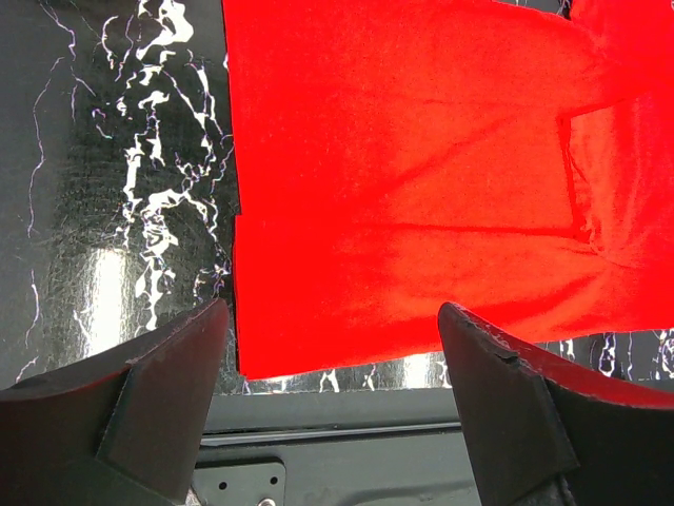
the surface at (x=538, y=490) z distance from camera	78 millimetres
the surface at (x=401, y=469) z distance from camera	379 millimetres
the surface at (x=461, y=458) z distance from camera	400 millimetres
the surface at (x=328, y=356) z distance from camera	348 millimetres
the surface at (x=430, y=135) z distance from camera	390 millimetres
